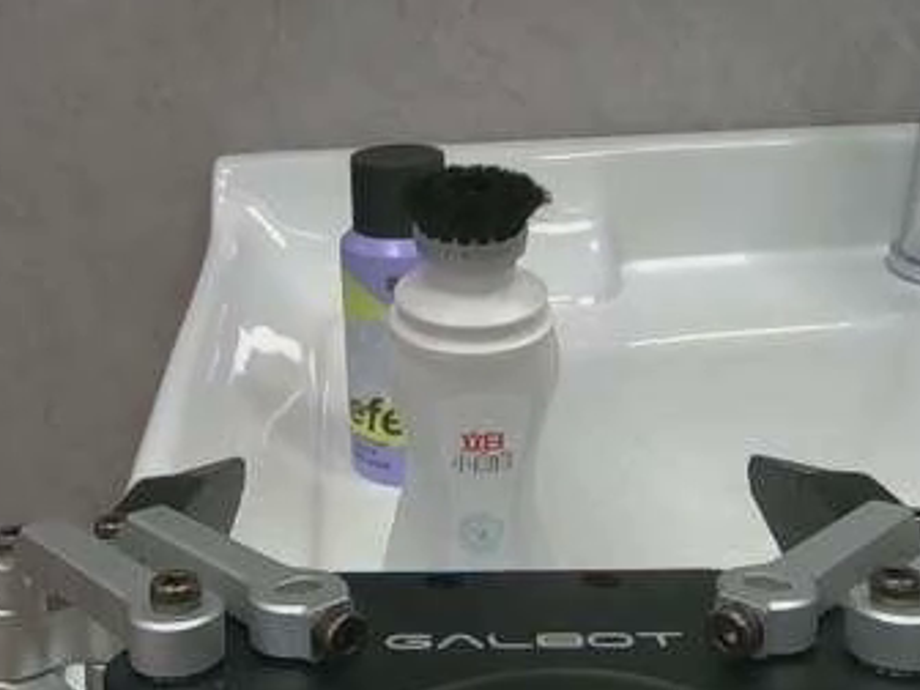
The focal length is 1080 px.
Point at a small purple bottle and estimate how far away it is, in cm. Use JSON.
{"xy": [379, 256], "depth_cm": 36.8}
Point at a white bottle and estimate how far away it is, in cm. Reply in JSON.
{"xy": [472, 318], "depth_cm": 24.1}
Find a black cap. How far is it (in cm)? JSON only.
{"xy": [379, 201], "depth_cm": 36.8}
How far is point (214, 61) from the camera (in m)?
0.583
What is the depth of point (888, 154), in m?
0.618
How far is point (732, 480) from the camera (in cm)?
52.5
